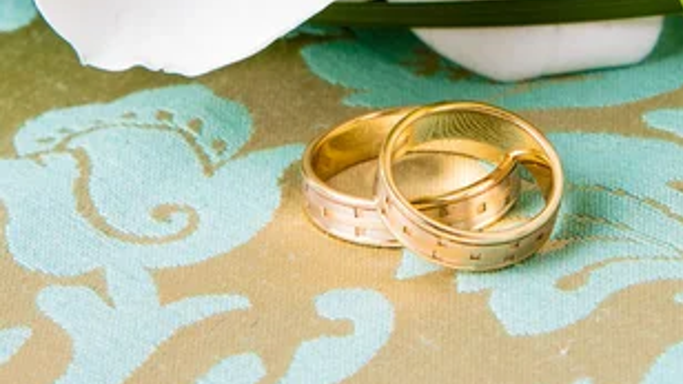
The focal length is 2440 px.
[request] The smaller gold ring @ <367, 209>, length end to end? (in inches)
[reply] 1 in.
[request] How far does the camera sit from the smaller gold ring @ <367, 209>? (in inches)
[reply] 11 in.
